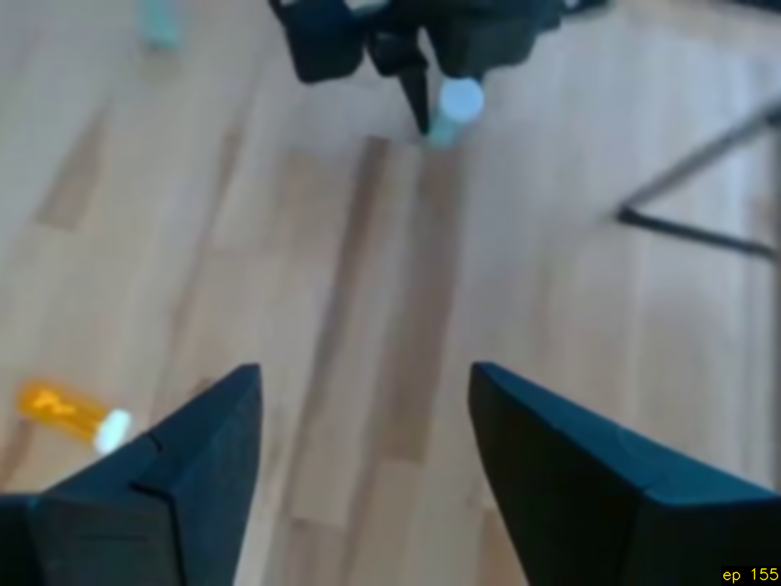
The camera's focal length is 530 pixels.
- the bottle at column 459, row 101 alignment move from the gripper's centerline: right 7.5 cm; up 5.4 cm
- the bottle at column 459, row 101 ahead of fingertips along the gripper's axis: 26.7 cm
